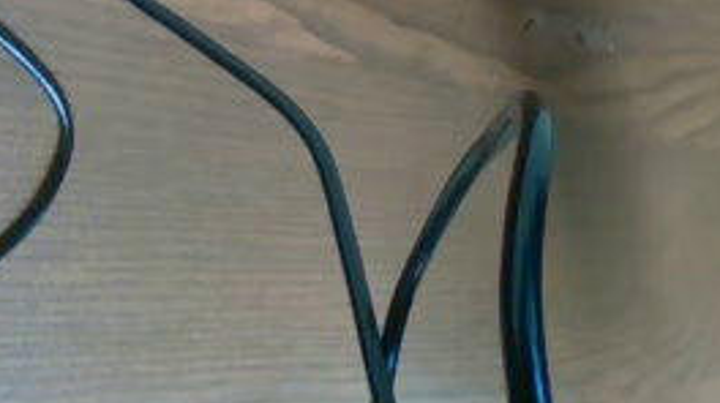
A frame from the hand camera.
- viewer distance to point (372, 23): 387 millimetres.
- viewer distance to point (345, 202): 403 millimetres.
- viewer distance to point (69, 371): 344 millimetres.
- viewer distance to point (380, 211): 417 millimetres.
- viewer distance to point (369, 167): 406 millimetres.
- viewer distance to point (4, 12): 299 millimetres.
